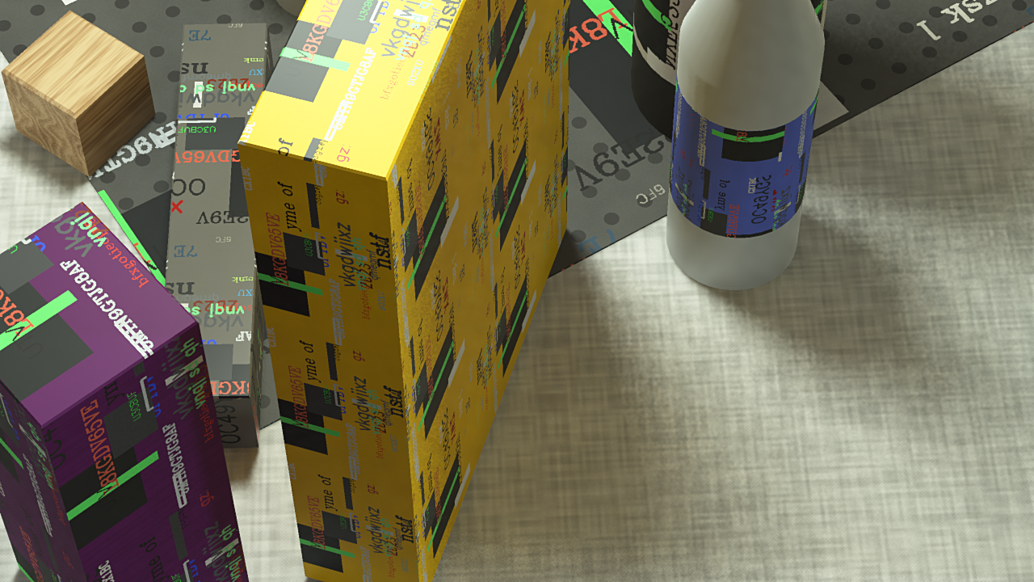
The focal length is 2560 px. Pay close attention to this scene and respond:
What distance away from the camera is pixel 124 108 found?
118.5cm

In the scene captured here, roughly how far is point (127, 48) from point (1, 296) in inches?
11.27

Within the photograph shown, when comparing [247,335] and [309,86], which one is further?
[247,335]

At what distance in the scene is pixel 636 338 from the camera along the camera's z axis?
3.738ft

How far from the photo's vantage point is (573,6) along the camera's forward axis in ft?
4.100

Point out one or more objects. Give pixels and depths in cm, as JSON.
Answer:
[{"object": "block", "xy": [79, 93], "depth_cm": 116.1}]

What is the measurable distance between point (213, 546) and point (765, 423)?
0.822 ft

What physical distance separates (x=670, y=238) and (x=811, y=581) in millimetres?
178

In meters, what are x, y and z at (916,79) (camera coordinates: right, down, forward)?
(0.191, -0.101, 1.222)

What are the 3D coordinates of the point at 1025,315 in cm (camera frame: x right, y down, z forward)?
(22.8, 1.1, 114.5)

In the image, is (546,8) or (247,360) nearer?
(546,8)

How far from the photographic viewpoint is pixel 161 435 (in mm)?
940

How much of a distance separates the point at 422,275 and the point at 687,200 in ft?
0.785

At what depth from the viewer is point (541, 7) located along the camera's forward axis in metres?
0.992

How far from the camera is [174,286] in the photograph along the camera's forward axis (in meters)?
1.105

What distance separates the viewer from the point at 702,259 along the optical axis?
44.88 inches

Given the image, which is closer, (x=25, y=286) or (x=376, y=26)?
(x=376, y=26)

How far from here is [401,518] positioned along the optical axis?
3.288 ft
